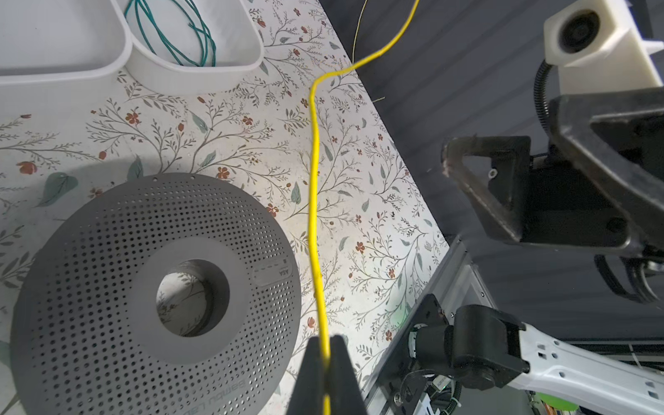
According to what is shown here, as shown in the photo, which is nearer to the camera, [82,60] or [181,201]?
[181,201]

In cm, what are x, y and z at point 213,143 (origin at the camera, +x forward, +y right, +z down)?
(34.5, -15.0, -7.6)

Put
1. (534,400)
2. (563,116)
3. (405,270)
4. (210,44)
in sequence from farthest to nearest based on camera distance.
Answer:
(534,400) > (405,270) > (210,44) > (563,116)

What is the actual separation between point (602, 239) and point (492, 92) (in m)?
0.487

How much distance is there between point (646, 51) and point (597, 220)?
86 mm

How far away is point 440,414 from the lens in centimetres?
46.0

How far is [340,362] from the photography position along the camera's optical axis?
8.2 centimetres

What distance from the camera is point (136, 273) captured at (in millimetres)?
202

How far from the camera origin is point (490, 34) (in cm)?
50.9

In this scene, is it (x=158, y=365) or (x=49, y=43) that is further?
(x=49, y=43)

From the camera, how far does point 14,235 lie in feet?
0.696

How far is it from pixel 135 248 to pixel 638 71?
0.324 metres

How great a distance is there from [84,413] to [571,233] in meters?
0.295

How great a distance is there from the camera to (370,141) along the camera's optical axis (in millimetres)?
573

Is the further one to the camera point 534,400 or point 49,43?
point 534,400

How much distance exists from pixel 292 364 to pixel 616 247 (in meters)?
0.302

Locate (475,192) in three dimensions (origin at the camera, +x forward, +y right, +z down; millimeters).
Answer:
(169, 85, -9)

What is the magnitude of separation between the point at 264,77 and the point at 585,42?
39.0 centimetres

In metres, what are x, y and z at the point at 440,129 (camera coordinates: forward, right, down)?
(0.623, 0.241, -0.164)

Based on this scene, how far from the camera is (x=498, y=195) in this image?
18.7 cm

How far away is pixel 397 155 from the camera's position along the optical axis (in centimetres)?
62.7

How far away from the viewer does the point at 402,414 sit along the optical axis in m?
0.398

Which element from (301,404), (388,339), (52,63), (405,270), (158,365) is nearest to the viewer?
(301,404)
